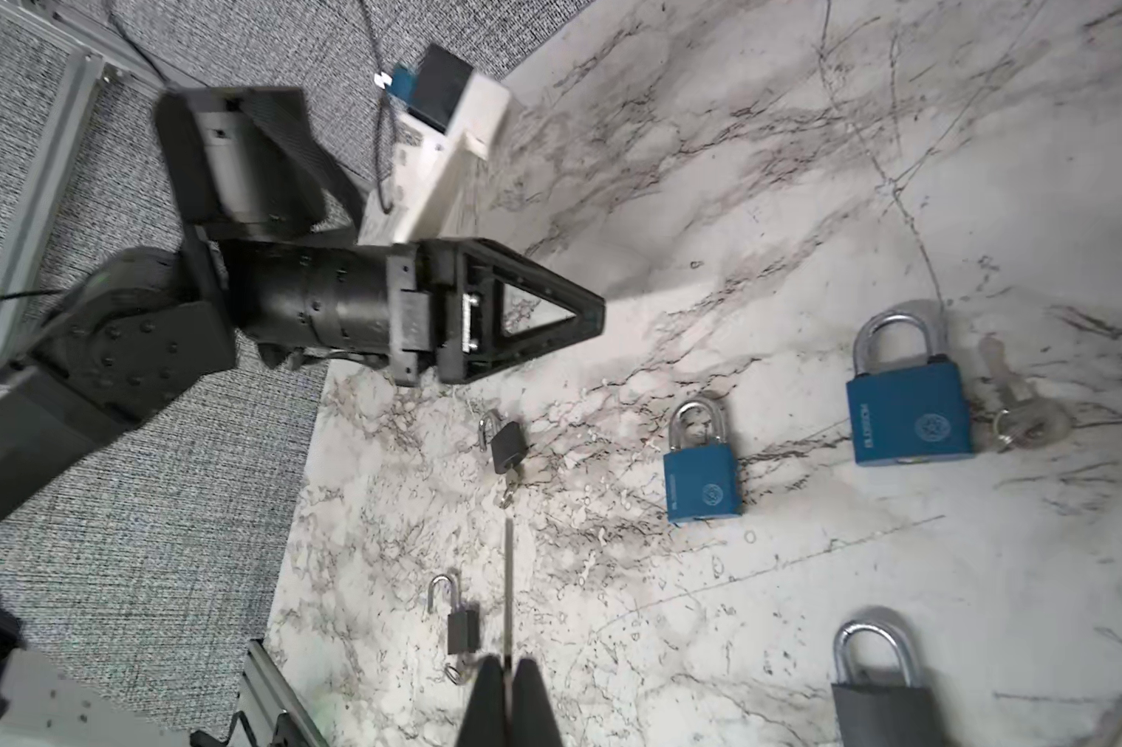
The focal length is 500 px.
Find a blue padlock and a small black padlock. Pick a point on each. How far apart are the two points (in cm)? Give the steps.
Blue padlock: at (908, 406), depth ~ 19.4 cm
Small black padlock: at (888, 716), depth ~ 17.9 cm
Difference in the image plane ~ 10.7 cm
Depth difference = 19.4 - 17.9 = 1.5 cm
Total distance = sqrt(difference in the image plane**2 + depth difference**2) = sqrt(10.7**2 + 1.5**2) = 10.8 cm
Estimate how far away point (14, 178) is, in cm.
62.8
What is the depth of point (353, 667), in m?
0.51
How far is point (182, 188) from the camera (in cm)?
22.8
